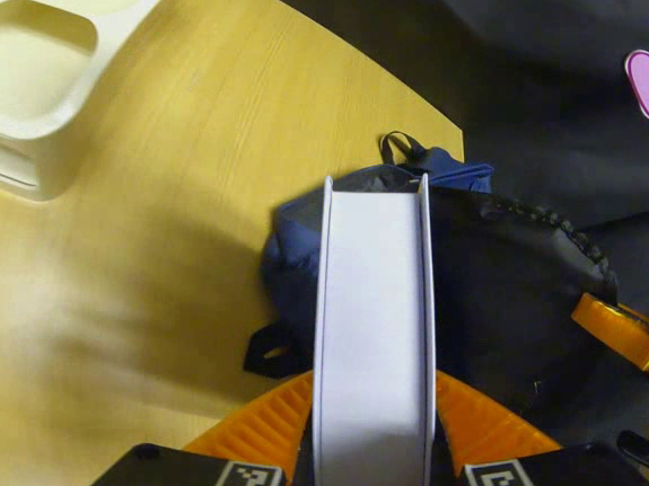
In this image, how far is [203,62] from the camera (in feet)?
1.196

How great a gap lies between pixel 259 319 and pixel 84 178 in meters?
0.248

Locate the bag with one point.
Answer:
(493, 279)

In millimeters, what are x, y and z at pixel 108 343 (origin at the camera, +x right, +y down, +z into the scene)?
(-201, 105, 272)

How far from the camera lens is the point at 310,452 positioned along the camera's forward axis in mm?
87

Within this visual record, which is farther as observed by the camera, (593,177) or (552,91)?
(593,177)

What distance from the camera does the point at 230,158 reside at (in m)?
0.385

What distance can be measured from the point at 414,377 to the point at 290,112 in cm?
42.5

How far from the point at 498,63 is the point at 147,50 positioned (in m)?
0.482

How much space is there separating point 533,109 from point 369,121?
11.65 inches

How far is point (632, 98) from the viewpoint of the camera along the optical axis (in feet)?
1.227

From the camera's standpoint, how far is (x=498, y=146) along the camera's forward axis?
618 mm

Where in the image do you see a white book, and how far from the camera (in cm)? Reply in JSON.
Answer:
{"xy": [376, 368], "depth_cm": 10.7}

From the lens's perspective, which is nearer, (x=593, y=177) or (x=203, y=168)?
(x=203, y=168)

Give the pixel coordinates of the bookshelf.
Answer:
(31, 56)

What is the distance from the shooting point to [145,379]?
288mm

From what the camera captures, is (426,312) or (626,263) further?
(626,263)

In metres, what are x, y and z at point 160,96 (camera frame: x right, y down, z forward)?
(-0.187, -0.177, 0.332)

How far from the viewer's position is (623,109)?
409mm

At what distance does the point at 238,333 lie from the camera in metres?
0.363
